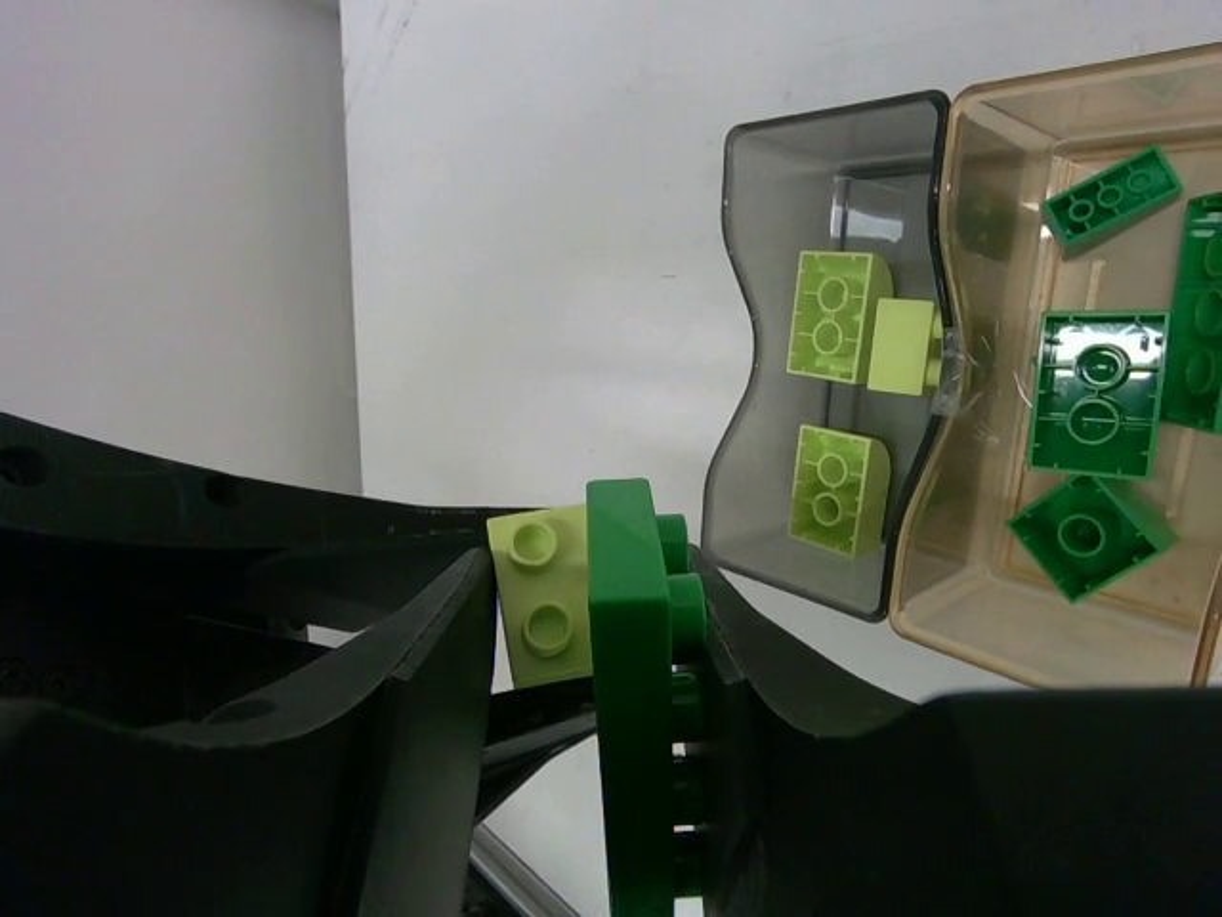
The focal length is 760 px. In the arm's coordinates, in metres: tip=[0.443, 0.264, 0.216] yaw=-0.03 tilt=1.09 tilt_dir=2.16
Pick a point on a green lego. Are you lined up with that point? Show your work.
Green lego: at (1093, 530)
Going straight down, the gripper lands at: (588, 561)
Gap right in the picture ≈ 0.041 m
Gap up in the picture ≈ -0.008 m (as if seen from straight overhead; perspective puts the point's pixel above the landing spot)
Picture right, in the arm's axes = (cos(yaw), sin(yaw)) = (cos(-0.03), sin(-0.03)) = (1.000, -0.030)
Picture up, in the arm's axes = (-sin(yaw), cos(yaw)) = (0.030, 1.000)
Move = gap right × picture right + gap up × picture up = 0.041 × (1.000, -0.030) + (-0.008) × (0.030, 1.000) = (0.041, -0.009) m
Target = tip + move = (0.443, 0.264) + (0.041, -0.009) = (0.484, 0.255) m
Distance to move = √(0.041² + (-0.009)²) = 0.042 m
Lined up (within 0.02 m)? 0.042 ≥ 0.02, so no
